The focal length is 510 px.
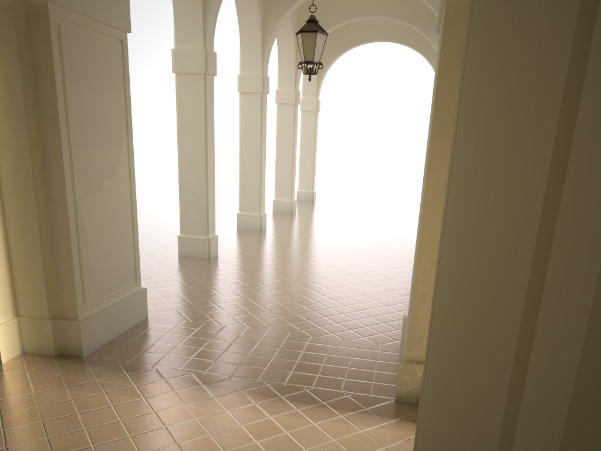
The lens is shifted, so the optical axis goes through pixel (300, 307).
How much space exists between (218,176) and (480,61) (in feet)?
110

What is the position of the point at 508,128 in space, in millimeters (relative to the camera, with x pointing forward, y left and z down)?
(600, -243, -208)

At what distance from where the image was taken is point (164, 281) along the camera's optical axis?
8975mm

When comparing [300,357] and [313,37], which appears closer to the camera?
[300,357]

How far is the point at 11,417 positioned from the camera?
457 cm

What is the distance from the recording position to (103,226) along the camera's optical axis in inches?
237

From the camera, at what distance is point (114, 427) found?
4.48 metres

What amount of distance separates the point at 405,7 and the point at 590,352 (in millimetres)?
17882

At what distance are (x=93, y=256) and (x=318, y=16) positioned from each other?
44.3 feet

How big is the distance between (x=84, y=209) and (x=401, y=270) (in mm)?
6600

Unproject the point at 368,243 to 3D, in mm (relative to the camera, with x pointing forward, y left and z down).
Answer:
(13116, -1730, -1621)

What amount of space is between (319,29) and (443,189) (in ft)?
14.1

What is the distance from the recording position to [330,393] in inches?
207

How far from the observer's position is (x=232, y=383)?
537cm

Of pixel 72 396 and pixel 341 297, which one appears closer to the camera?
pixel 72 396

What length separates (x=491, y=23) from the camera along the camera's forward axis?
0.88 m

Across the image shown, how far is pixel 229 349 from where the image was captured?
6.23 m

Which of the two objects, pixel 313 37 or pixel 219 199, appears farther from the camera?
pixel 219 199

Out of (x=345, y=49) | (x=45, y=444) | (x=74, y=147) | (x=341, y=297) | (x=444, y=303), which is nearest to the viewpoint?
(x=444, y=303)

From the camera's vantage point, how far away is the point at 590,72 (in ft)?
1.06

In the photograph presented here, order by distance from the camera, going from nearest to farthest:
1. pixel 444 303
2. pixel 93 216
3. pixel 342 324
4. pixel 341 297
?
pixel 444 303
pixel 93 216
pixel 342 324
pixel 341 297

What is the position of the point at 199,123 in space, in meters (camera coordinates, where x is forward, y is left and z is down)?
(10.03, 1.96, -3.60)

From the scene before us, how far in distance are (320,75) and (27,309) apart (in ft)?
57.0
